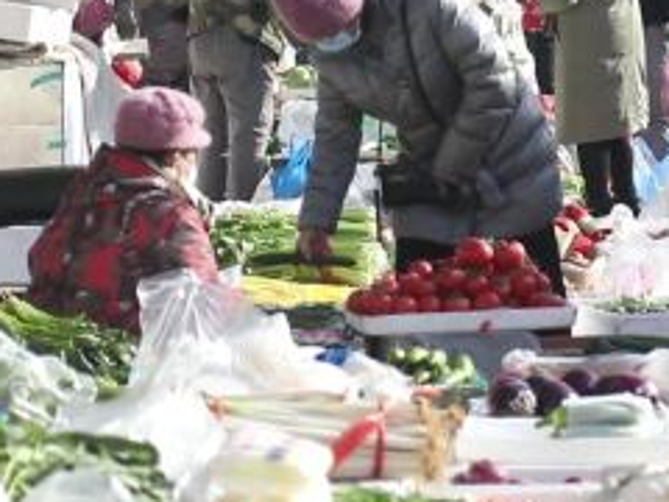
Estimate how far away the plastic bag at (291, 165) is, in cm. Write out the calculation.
Opposite edges: (297, 140), (285, 199)
Actual size ≈ 27.2 cm
Size in the image = √((297 − 285)² + (199 − 140)²) = 60 px
Focal length ≈ 2970 px
Depth = focal length × actual size ÷ size in the image = 2970 × 27.2 ÷ 60 = 1346.4 cm
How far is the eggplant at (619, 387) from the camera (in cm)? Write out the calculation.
Opposite edges: (585, 393), (653, 395)
Actual size ≈ 17.6 cm
Size in the image = √((653 − 585)² + (395 − 393)²) = 68 px
Depth = focal length × actual size ÷ size in the image = 2970 × 17.6 ÷ 68 = 768.7 cm
